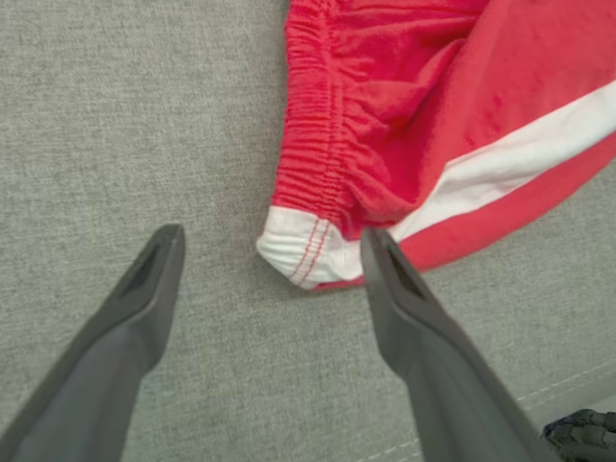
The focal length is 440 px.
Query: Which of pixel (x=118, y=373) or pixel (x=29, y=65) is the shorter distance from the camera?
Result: Pixel (x=118, y=373).
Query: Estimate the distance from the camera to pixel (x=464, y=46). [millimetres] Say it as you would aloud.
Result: One hundred fifty-five millimetres.
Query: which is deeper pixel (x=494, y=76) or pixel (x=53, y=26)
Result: Pixel (x=494, y=76).
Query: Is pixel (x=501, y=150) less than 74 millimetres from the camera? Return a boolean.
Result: False
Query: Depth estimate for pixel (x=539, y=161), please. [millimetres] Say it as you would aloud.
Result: One hundred sixty-four millimetres.
